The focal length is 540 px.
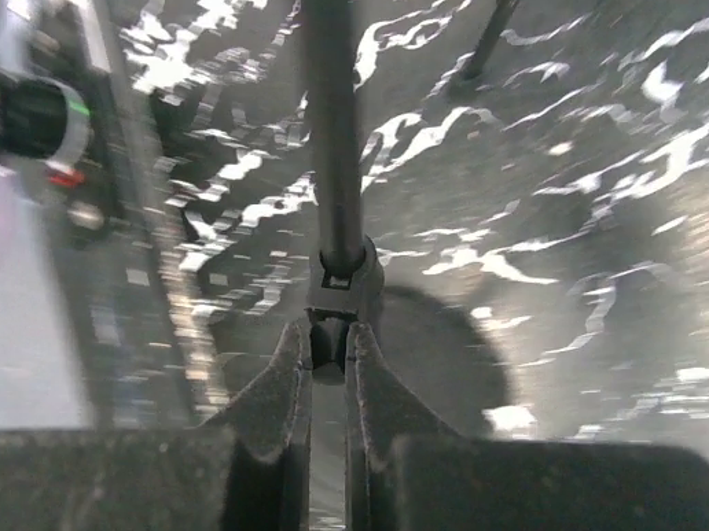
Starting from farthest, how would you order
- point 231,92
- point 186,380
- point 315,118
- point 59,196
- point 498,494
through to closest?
1. point 59,196
2. point 186,380
3. point 231,92
4. point 315,118
5. point 498,494

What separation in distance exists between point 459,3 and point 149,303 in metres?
0.302

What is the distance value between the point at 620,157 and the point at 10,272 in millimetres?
520

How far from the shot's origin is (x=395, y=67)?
0.983ft

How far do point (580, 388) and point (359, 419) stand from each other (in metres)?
0.216

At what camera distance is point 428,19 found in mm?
289

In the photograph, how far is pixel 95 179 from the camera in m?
0.426

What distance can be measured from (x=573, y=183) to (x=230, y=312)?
232mm

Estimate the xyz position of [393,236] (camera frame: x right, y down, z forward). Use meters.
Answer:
(0.022, -0.016, 0.307)

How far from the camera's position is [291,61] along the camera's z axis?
332 mm

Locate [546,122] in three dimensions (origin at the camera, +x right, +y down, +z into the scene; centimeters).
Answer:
(9.3, -7.0, 26.4)

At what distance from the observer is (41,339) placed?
1.586ft

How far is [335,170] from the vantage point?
116 mm

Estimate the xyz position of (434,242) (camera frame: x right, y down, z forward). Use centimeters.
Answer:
(4.4, -1.3, 29.6)

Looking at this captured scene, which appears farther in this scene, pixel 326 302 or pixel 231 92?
pixel 231 92

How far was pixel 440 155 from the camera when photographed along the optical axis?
29.1 cm

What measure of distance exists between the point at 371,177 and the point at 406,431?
24.4 centimetres

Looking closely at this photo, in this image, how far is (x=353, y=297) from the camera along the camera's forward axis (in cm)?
13.9

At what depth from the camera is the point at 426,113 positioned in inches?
11.53

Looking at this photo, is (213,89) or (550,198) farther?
(213,89)

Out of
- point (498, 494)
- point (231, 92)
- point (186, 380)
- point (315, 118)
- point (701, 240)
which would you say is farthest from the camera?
point (186, 380)

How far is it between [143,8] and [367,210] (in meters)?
0.240

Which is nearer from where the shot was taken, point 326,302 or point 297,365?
point 297,365
